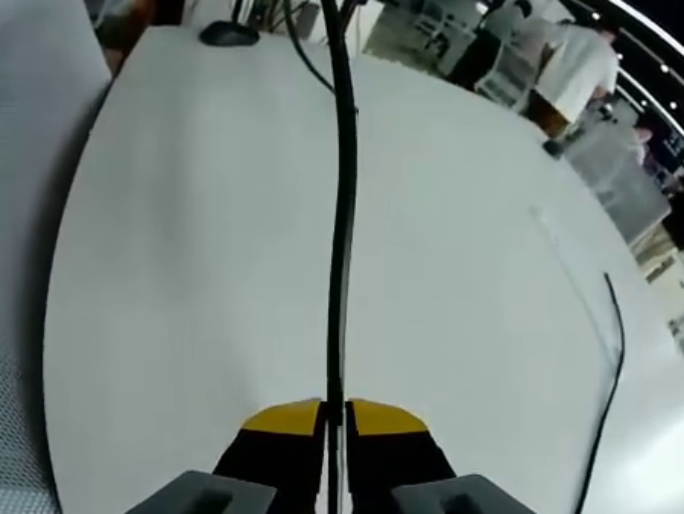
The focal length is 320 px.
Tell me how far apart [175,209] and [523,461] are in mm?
336

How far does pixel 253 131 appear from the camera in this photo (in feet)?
0.96

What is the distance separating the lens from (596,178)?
1.58 meters

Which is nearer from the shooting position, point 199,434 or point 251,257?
point 199,434

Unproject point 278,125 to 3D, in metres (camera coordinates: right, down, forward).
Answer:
(-0.065, -0.138, 0.315)

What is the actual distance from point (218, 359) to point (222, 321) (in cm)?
2.4

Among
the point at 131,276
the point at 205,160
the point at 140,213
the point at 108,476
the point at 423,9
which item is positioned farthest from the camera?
the point at 423,9

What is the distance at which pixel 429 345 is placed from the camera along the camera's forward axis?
22.6 centimetres

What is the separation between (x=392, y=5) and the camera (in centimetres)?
389.0

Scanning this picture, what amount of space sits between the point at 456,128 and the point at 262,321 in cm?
49.4

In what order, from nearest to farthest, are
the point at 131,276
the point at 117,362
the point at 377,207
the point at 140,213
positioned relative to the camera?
the point at 117,362 → the point at 131,276 → the point at 140,213 → the point at 377,207

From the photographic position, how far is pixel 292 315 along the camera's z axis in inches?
7.91

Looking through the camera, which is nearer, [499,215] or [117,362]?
[117,362]

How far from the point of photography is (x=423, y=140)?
0.42 m

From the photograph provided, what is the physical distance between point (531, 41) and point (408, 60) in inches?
66.23

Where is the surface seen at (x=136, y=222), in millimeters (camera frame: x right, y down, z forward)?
(-143, -23, 191)

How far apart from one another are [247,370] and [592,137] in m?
1.25

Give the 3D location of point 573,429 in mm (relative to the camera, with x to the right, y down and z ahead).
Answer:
(236, 176, 228)

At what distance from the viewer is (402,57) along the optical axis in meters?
3.34

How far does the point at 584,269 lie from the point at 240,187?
52.3cm

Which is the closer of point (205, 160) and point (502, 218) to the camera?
point (205, 160)

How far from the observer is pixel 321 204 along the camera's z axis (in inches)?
10.59

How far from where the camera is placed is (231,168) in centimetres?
25.4
